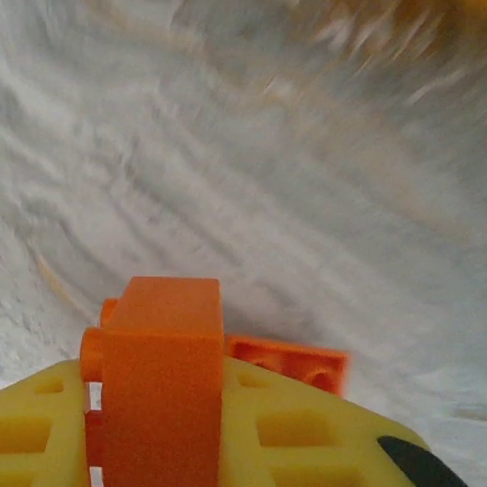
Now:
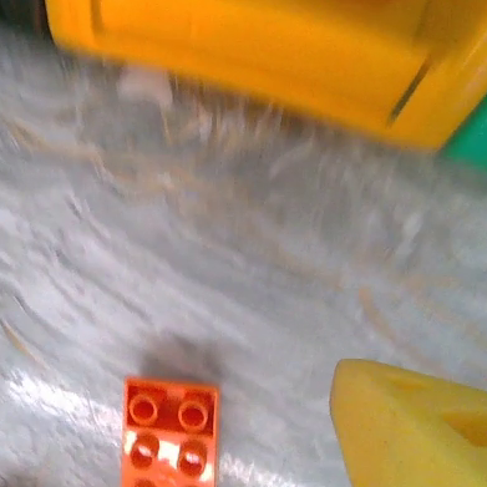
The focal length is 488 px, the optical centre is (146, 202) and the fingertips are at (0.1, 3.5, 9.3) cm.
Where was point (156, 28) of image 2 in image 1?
out of view
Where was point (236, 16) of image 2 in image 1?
out of view
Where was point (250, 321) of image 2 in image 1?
[364, 276]
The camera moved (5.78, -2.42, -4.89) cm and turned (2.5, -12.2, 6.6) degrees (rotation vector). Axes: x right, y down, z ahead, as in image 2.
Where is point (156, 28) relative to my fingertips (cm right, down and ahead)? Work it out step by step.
Same point in image 1: out of view, so can't triangulate
Depth by eye ≈ 13.9 cm
Right of the camera = (x − centre x) × depth ÷ focal length = (156 − 146) × 13.9 ÷ 488 = 0.3 cm
Down from the camera = (y − centre y) × depth ÷ focal length = (28 − 202) × 13.9 ÷ 488 = -5.0 cm
Offset = (right, down, depth) − fingertips = (0.3, -5.0, 13.9) − (0.1, 3.5, 9.3) = (0.2, -8.5, 4.6) cm
Between the fingers? no
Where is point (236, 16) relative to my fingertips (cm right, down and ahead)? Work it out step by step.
Same point in image 1: out of view, so can't triangulate
Depth by eye ≈ 12.9 cm
Right of the camera = (x − centre x) × depth ÷ focal length = (236 − 146) × 12.9 ÷ 488 = 2.4 cm
Down from the camera = (y − centre y) × depth ÷ focal length = (16 − 202) × 12.9 ÷ 488 = -4.9 cm
Offset = (right, down, depth) − fingertips = (2.4, -4.9, 12.9) − (0.1, 3.5, 9.3) = (2.3, -8.4, 3.6) cm
Between the fingers? no
